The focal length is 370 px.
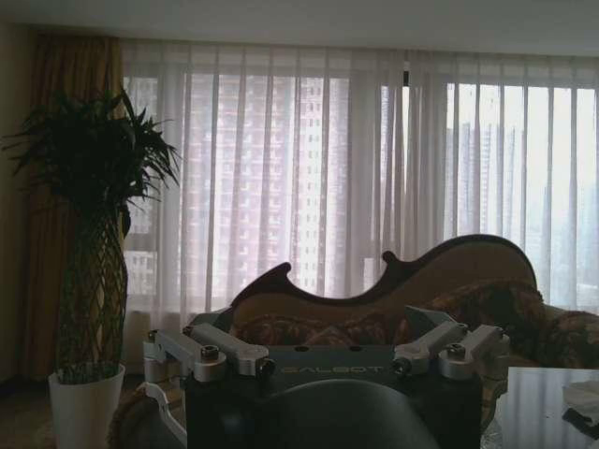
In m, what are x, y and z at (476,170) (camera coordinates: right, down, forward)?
(1.220, -0.398, 2.565)

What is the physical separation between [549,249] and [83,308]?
9.561 ft

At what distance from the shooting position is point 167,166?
2.043 meters

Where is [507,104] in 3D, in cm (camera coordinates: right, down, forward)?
(144.6, -86.7, 257.8)

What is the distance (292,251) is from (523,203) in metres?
1.642

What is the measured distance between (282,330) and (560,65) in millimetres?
2651

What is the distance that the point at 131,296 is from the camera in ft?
8.266

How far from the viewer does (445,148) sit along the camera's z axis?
2.572 metres

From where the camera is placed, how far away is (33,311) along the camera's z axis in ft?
7.538

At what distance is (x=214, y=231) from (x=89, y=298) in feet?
2.903

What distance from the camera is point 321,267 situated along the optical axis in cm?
250.8

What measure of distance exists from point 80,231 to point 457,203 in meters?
2.295

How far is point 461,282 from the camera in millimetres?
1865

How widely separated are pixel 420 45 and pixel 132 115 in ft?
5.875

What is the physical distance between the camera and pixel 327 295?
8.200 ft

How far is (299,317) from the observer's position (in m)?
1.807

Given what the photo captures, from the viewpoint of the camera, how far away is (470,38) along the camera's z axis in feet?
7.320

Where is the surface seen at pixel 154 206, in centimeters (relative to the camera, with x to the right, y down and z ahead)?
(-100.4, -14.7, 251.6)
